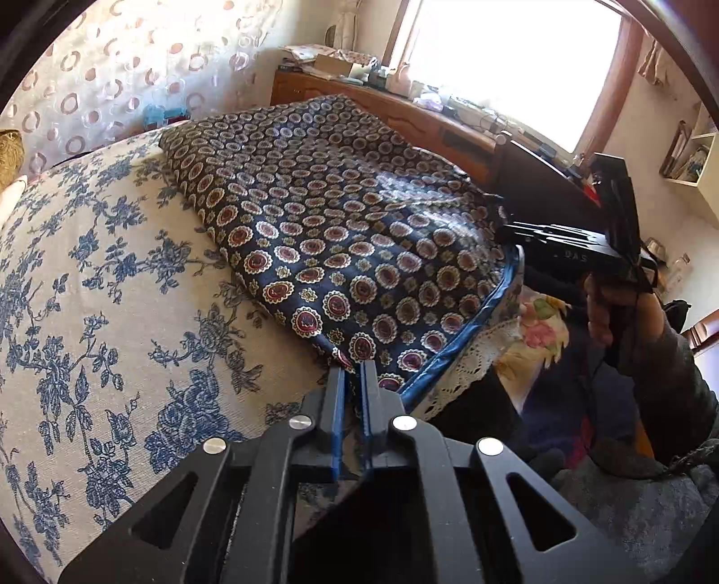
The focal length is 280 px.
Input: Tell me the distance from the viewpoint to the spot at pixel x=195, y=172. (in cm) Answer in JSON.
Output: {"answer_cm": 17.6}
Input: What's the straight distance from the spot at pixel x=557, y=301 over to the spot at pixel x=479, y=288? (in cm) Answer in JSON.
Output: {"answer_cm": 62.6}
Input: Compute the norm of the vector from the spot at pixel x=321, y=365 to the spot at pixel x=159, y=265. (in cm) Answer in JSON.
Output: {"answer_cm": 11.7}
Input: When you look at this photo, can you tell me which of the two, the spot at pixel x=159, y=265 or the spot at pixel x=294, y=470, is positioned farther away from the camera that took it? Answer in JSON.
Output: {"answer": "spot at pixel x=159, y=265"}
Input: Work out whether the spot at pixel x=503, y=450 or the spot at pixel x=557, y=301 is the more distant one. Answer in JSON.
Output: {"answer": "spot at pixel x=557, y=301"}
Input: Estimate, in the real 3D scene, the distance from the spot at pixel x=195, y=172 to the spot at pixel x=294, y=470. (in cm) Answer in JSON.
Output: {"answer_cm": 21.5}
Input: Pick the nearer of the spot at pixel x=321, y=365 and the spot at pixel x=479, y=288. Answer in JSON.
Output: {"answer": "spot at pixel x=321, y=365"}
